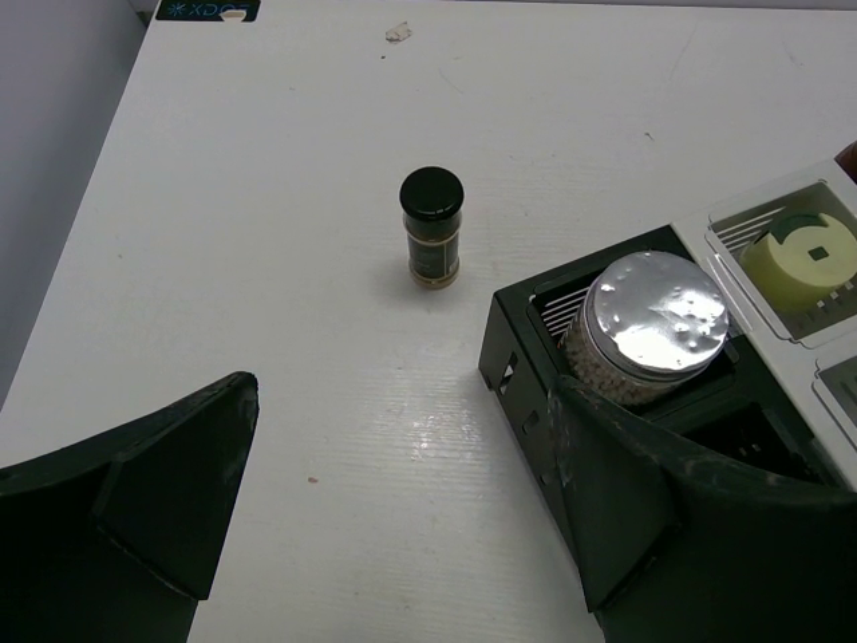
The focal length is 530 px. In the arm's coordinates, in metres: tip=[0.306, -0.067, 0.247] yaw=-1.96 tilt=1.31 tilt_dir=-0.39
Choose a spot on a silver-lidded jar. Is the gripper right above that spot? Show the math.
Silver-lidded jar: at (650, 324)
Spot straight below the gripper: (413, 492)
Offset right in the image ≈ 0.101 m
Offset up in the image ≈ 0.046 m
Image right, in the arm's axes = (cos(yaw), sin(yaw)) = (cos(-1.96), sin(-1.96)) = (-0.379, -0.925)
Image up, in the arm's axes = (-sin(yaw), cos(yaw)) = (0.925, -0.379)
Move = offset right × image right + offset up × image up = 0.101 × (-0.379, -0.925) + 0.046 × (0.925, -0.379) = (0.004, -0.111) m
New position = tip + move = (0.306, -0.067) + (0.004, -0.111) = (0.310, -0.178) m
Length of the move = √(0.004² + (-0.111)²) = 0.111 m
Lined up (within 0.02 m)? 0.111 ≥ 0.02, so no
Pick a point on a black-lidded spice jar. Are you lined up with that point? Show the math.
Black-lidded spice jar: at (433, 190)
Spot straight below the gripper: (413, 492)
Offset right in the image ≈ 0.012 m
Offset up in the image ≈ 0.170 m
Image right, in the arm's axes = (cos(yaw), sin(yaw)) = (cos(-1.96), sin(-1.96)) = (-0.379, -0.925)
Image up, in the arm's axes = (-sin(yaw), cos(yaw)) = (0.925, -0.379)
Move = offset right × image right + offset up × image up = 0.012 × (-0.379, -0.925) + 0.170 × (0.925, -0.379) = (0.153, -0.076) m
New position = tip + move = (0.306, -0.067) + (0.153, -0.076) = (0.459, -0.143) m
Length of the move = √(0.153² + (-0.076)²) = 0.171 m
Lined up (within 0.02 m)? 0.171 ≥ 0.02, so no
